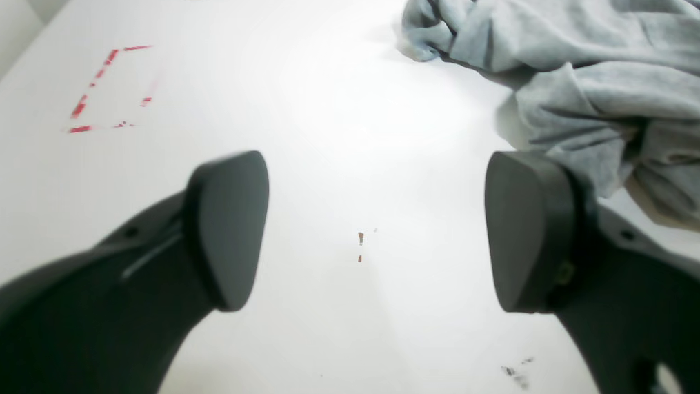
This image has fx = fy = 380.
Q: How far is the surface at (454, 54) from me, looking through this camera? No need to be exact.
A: 14 in.
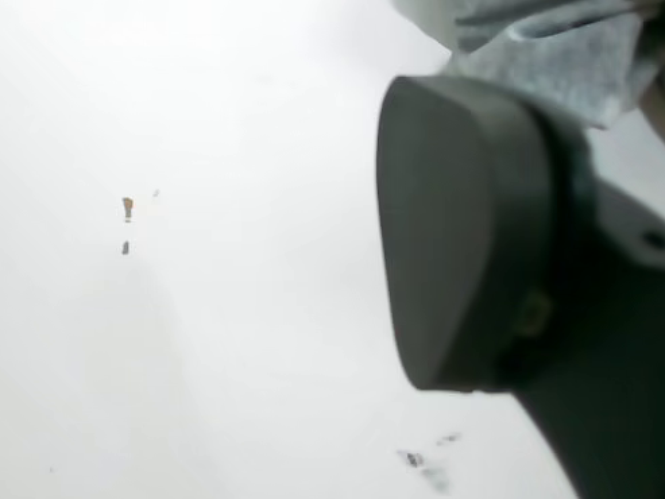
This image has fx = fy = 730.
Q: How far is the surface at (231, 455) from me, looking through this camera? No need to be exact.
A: 8 in.
